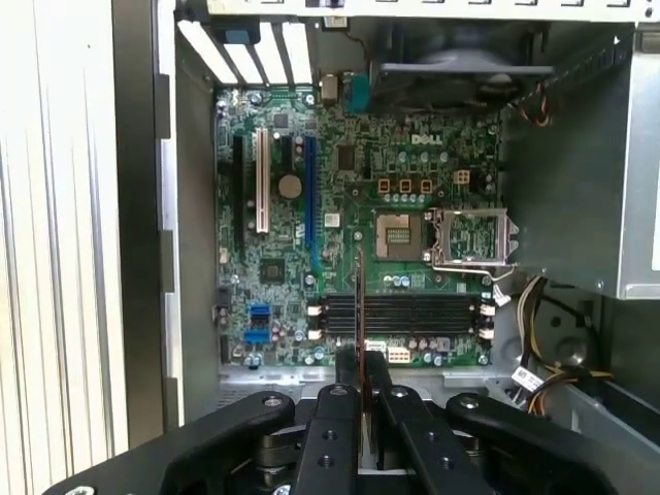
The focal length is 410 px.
Does point 34,207 appear closer to the camera than point 568,193 in this picture?
=> no
Which is further off, point 24,314 or point 238,58?
=> point 24,314
Which is closer to where the photo was taken from, point 607,234 or point 460,284?
=> point 607,234
Range to point 61,263? Answer in mm. Roughly is fine. Write numbers in words.
=> three hundred seventy-two millimetres
If you measured straight from point 460,284 to point 24,314 with a ruler, what would you get? Answer in mm. Roughly is fine. Write numbers in words.
=> four hundred three millimetres
What's the 3D distance point 607,234 to point 61,263? Answer in mm. Roughly is fine. Write numbers in words.
=> four hundred thirty millimetres
